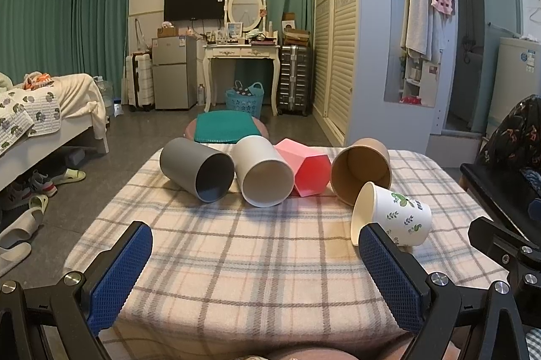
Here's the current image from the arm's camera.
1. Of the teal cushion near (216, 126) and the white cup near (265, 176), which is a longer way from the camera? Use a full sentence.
Between the teal cushion near (216, 126) and the white cup near (265, 176), the greater distance from the camera belongs to the teal cushion.
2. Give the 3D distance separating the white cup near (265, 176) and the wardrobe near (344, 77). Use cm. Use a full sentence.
The vector from the white cup near (265, 176) to the wardrobe near (344, 77) has a length of 153.8 cm.
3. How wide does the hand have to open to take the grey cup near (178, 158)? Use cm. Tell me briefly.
Edge to edge, the grey cup near (178, 158) spans 6.5 cm.
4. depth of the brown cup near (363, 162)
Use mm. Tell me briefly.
The depth of the brown cup near (363, 162) is 345 mm.
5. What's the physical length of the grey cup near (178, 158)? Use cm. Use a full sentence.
Physically, the grey cup near (178, 158) is about 11.3 cm in length.
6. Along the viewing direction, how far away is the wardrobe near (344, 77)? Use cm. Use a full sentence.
The wardrobe near (344, 77) lies at roughly 163.8 cm from the camera.
